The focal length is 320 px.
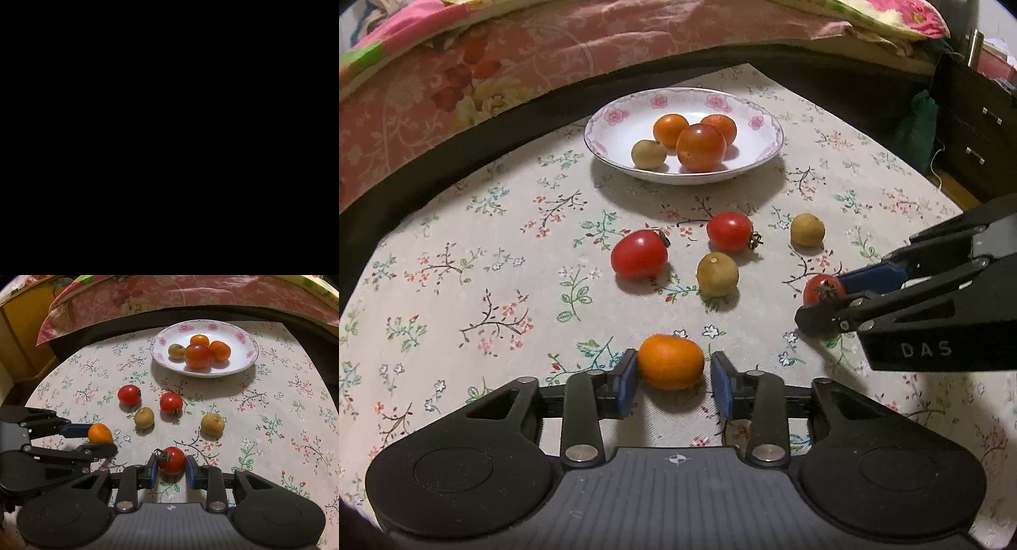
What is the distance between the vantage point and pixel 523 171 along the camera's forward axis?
0.28 meters

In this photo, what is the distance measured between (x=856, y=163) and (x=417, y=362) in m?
0.44

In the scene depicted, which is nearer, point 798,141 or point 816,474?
point 816,474

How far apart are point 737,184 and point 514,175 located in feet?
0.71

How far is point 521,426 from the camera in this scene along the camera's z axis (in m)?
0.07

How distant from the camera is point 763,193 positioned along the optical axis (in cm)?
24.9

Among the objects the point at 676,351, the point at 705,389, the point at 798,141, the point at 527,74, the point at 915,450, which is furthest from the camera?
the point at 798,141

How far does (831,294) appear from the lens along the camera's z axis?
0.16 metres

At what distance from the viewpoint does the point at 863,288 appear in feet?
0.55

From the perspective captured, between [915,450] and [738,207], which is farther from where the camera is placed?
[738,207]

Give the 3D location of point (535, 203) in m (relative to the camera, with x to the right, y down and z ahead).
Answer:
(-0.122, -0.071, 0.245)

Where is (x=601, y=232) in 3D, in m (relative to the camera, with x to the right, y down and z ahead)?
(-0.056, -0.040, 0.225)

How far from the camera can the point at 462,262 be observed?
208 mm

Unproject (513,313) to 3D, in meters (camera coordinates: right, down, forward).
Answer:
(-0.106, 0.017, 0.184)

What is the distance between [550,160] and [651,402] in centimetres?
25.7

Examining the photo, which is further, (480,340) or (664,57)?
(664,57)

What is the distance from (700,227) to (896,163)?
278 millimetres

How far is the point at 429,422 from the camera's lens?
13.5 centimetres

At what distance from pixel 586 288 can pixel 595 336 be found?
0.04m

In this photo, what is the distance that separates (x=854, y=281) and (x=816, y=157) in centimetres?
18.4

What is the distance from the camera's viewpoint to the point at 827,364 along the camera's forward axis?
16.6 centimetres

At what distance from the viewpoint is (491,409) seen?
0.08m

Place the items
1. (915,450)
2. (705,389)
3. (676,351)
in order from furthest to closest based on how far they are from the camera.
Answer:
1. (705,389)
2. (676,351)
3. (915,450)
